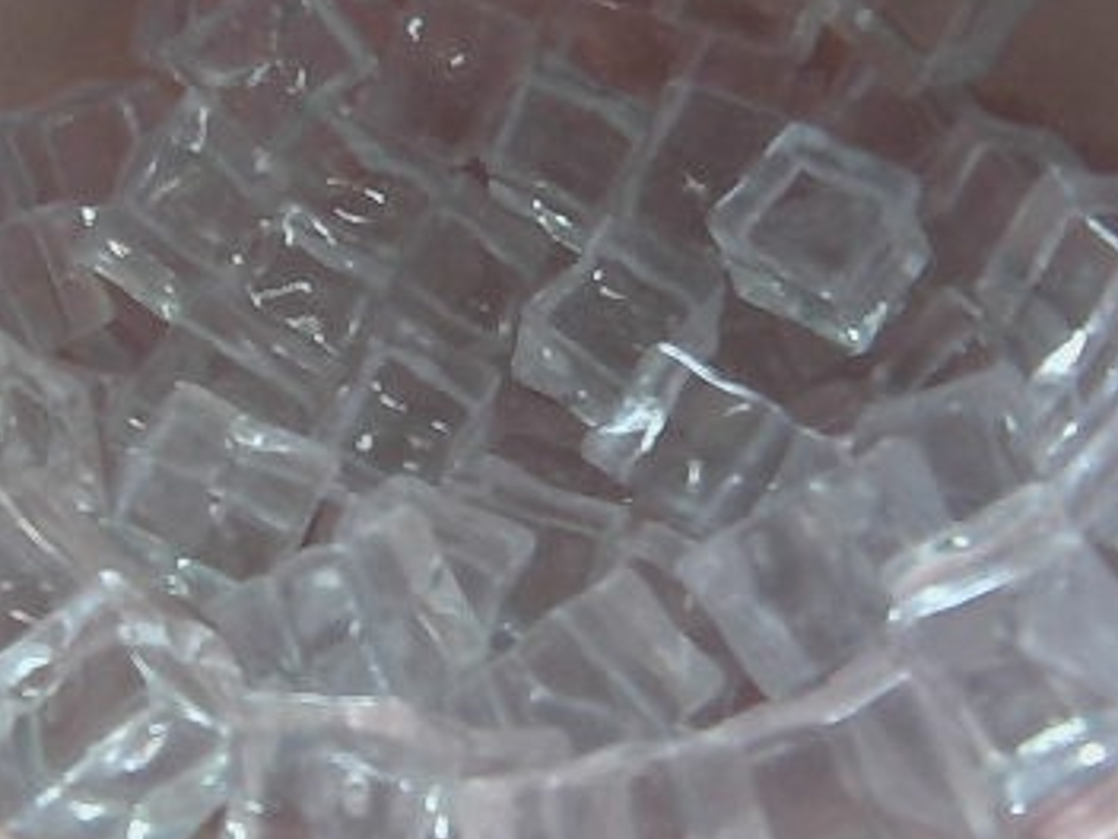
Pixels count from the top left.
| width of the ice at (821, 239) | 27 mm |
| depth reading for the ice at (821, 239) | 204 mm |
